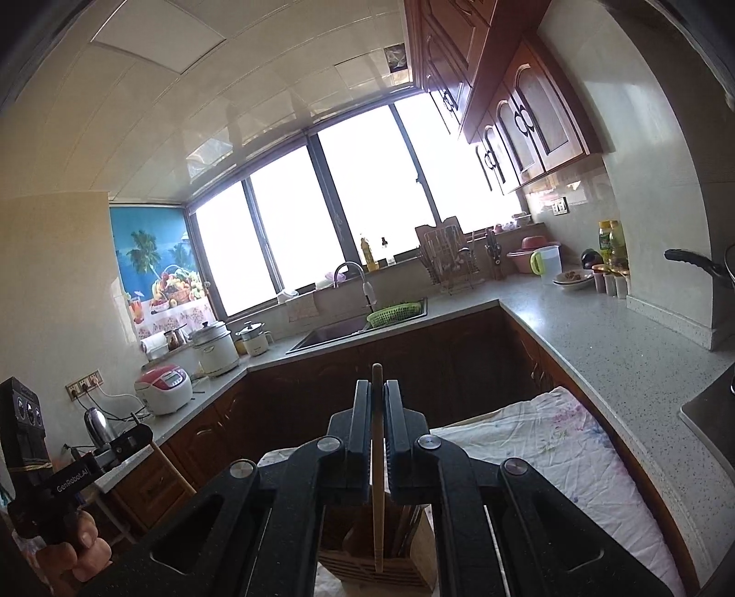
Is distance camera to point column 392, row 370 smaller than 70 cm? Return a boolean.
false
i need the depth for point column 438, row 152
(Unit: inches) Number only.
70.6
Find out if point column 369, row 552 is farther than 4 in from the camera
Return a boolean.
true
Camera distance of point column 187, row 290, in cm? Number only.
200.6
